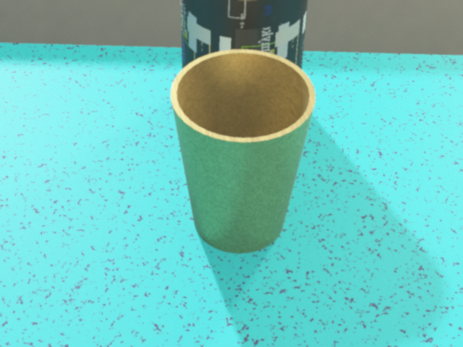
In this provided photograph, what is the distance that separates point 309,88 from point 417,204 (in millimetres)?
117

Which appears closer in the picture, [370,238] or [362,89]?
[370,238]

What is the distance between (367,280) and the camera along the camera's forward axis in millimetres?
532

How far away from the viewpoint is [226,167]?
0.488 metres

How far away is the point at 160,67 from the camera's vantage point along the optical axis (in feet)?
2.168

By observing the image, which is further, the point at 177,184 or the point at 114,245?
the point at 177,184

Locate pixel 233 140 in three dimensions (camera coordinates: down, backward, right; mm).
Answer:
(-16, -472, 1)

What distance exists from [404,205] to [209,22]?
0.154 m

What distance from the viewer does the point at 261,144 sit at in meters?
0.475

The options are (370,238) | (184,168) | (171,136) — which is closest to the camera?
(184,168)

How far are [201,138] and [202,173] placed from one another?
2.8 cm

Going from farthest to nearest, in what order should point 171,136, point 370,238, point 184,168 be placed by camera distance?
point 171,136, point 370,238, point 184,168

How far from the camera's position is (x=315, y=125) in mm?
622

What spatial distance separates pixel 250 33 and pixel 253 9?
0.016 metres

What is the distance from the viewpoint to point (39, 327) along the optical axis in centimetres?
50.6

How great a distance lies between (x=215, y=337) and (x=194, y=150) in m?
0.096

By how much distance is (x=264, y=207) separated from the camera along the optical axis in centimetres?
51.6

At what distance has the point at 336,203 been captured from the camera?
1.881 feet

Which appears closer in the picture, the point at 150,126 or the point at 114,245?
the point at 114,245

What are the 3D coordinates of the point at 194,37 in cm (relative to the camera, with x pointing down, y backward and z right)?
(-7.8, -56.8, -2.1)

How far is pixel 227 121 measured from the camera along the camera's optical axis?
547mm

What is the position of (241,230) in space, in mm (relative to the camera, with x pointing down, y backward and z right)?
(30, -527, 5)
